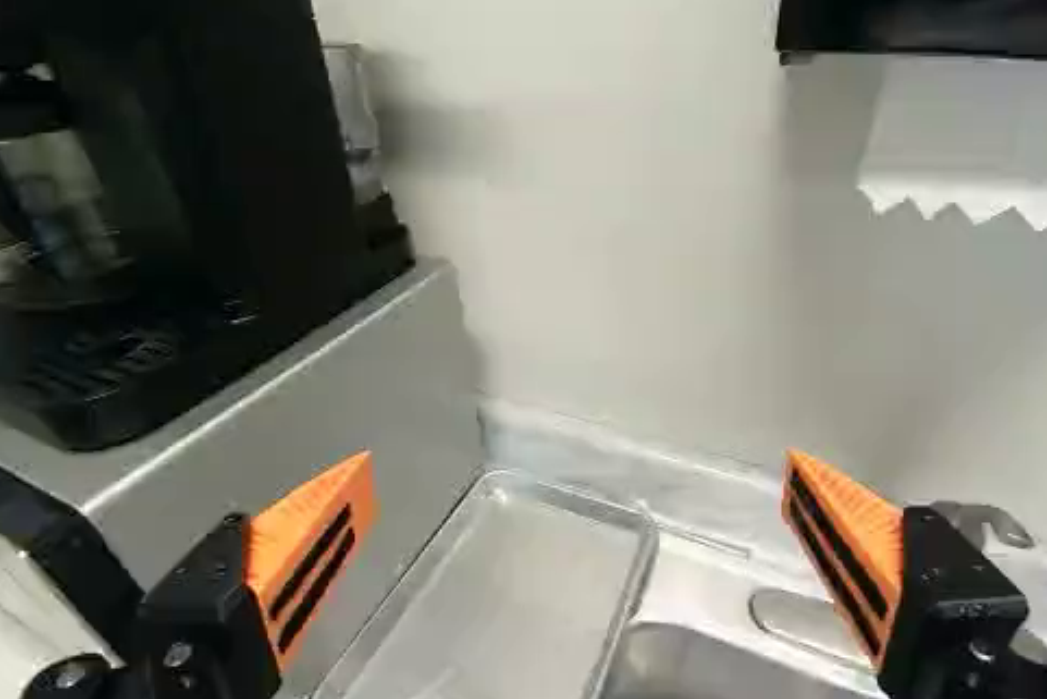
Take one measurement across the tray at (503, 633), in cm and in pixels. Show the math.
Actual size ≈ 23.2 cm
Endpoints: (405, 576), (599, 690)
Size in pixels = √((599 − 405)² + (690 − 576)²) = 225 px
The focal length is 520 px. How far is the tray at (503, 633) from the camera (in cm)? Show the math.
Distance = focal length × actual size / size in pixels = 520 × 23.2 / 225 = 53.6 cm
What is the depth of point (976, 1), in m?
0.18
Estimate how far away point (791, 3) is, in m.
0.21
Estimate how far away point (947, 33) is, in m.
0.19
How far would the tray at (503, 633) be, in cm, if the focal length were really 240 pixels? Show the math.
Distance = focal length × actual size / size in pixels = 240 × 23.2 / 225 = 24.7 cm
